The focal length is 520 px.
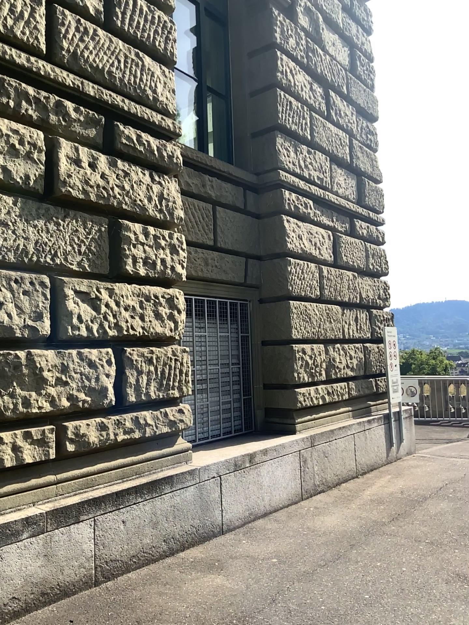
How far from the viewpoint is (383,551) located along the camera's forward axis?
4.01m

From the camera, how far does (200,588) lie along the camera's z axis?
11.1ft

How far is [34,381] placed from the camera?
3.41 m

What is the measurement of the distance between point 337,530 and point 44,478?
2563 millimetres

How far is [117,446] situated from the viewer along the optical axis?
153 inches

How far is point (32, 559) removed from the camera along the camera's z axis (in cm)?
311

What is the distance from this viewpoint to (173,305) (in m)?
4.45

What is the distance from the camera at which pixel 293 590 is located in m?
3.34

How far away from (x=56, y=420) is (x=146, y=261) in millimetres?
1455

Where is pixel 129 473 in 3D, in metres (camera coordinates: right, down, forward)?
(-0.79, 1.27, 3.94)

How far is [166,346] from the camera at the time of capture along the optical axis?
4.35 metres

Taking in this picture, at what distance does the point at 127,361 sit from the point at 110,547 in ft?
4.28

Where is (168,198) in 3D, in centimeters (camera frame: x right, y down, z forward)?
(-57, -95, 456)

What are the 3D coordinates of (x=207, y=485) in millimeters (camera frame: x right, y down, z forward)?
(-218, 1522, 4391)

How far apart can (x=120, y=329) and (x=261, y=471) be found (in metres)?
2.04

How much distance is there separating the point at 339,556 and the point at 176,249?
9.16ft

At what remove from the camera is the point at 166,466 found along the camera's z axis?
13.9 feet
